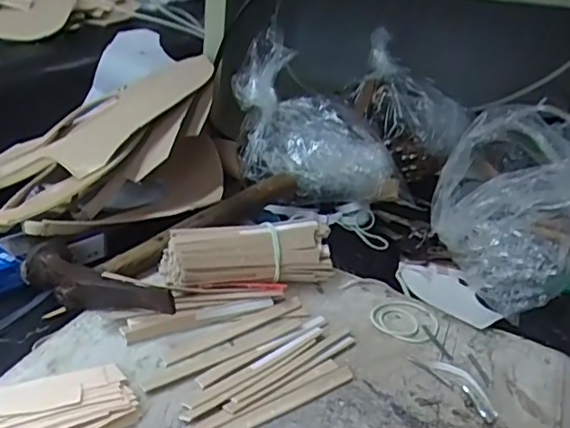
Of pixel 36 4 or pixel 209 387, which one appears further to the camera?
pixel 36 4

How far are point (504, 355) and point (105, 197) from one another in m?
0.34

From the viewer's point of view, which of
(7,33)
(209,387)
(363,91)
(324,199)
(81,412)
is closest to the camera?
(81,412)

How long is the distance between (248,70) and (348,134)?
118 mm

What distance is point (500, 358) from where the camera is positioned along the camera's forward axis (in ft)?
1.27

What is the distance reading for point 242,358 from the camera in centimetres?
36.0

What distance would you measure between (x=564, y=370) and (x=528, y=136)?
0.19 meters

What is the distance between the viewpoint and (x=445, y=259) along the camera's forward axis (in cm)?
52.9

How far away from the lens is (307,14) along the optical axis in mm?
862

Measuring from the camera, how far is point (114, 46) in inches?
29.26

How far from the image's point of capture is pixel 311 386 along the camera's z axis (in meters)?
0.35

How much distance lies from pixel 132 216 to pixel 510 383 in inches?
12.63

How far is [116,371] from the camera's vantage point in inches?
13.25

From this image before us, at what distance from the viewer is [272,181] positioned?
50.9 cm

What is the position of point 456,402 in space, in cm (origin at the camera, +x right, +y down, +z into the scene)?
(10.6, 11.6, 35.1)

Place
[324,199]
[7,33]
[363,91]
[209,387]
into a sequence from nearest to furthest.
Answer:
[209,387], [324,199], [363,91], [7,33]

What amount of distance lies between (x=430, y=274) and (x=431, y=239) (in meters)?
0.04

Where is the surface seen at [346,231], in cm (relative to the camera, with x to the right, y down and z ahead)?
(6.0, 1.7, 55.8)

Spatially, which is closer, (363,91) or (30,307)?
(30,307)

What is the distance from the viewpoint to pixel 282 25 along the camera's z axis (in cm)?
95.4

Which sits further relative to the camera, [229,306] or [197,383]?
[229,306]

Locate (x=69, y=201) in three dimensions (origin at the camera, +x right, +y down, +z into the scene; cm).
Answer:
(-18.6, -1.1, 49.3)

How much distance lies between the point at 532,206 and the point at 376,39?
11.65 inches
